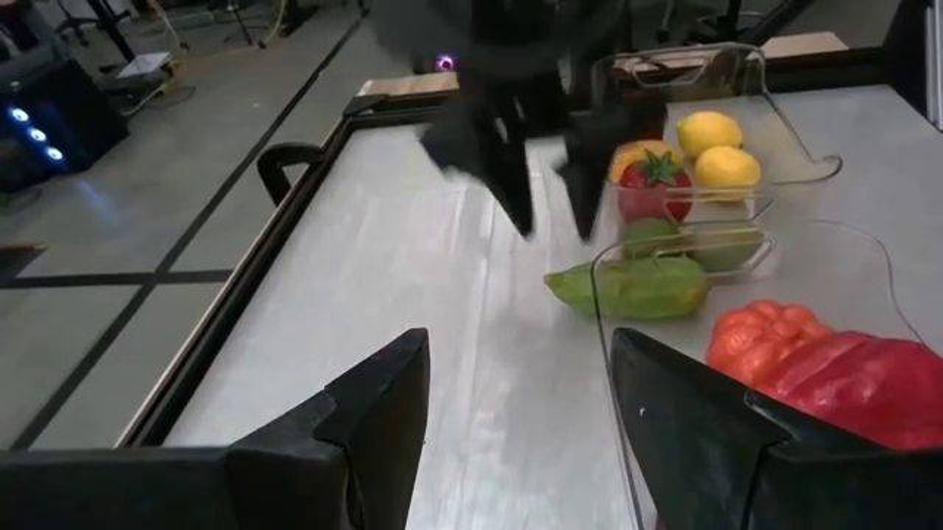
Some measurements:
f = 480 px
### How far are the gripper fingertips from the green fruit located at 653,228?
32.5 cm

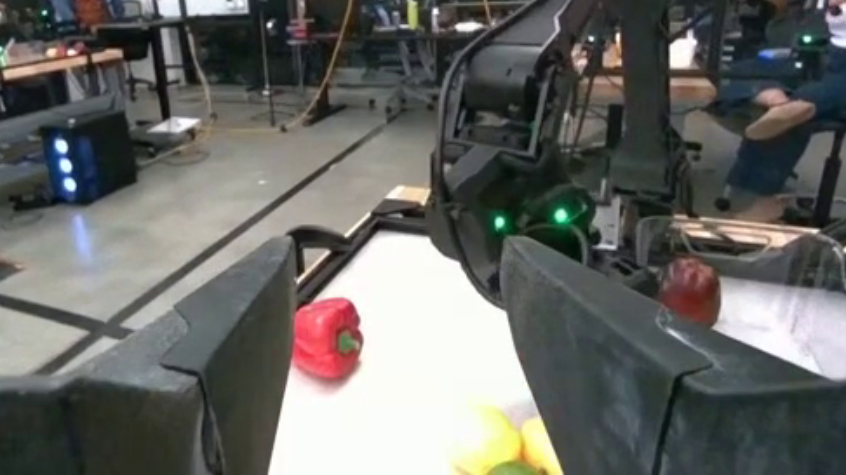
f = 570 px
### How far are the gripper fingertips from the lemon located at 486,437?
35.8 cm

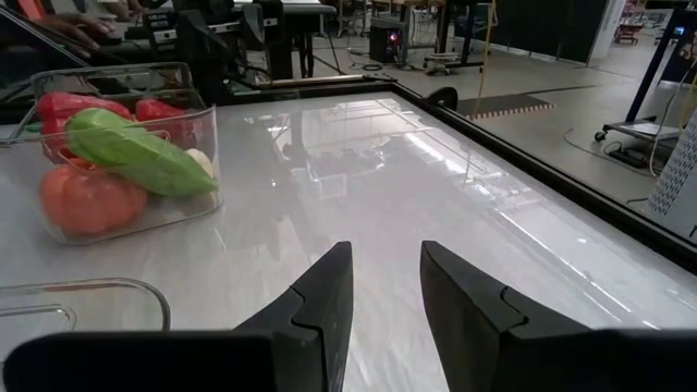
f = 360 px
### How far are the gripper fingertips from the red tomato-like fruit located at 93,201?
31.8 cm

